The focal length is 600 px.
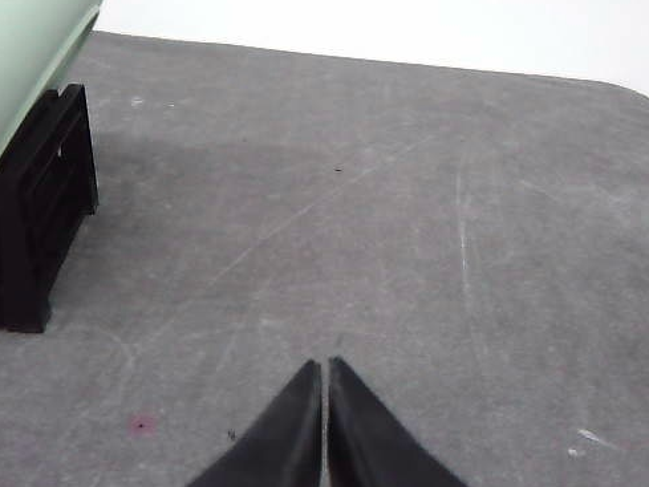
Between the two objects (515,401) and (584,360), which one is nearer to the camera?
(515,401)

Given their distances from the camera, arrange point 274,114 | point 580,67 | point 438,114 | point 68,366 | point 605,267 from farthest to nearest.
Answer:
point 580,67 > point 438,114 > point 274,114 > point 605,267 > point 68,366

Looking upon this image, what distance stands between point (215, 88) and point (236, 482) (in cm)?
53.0

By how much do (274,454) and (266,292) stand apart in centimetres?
24.3

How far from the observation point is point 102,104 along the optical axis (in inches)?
19.88

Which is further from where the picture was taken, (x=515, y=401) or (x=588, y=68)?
(x=588, y=68)

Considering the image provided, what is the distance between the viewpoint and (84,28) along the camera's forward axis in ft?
0.831

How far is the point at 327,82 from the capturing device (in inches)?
24.29

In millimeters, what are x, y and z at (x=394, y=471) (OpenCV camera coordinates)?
(9, 30, 80)

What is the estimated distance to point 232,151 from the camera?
0.462 meters

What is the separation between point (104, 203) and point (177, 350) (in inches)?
5.59

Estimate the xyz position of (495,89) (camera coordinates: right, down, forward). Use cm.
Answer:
(19.0, -17.1, 66.5)

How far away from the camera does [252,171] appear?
439 mm

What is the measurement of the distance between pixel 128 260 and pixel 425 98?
0.384m

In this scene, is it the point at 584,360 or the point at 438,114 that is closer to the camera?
the point at 584,360

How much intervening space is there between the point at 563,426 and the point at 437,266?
12.2 centimetres

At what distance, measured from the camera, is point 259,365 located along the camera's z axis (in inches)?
11.08

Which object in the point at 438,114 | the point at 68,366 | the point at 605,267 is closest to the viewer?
the point at 68,366

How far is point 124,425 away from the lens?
24.6 centimetres

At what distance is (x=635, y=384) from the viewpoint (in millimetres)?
300

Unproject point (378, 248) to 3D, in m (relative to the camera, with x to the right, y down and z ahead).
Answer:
(0.034, 0.003, 0.374)

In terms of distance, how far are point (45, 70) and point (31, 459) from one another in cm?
14.8

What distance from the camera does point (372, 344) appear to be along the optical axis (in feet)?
0.990
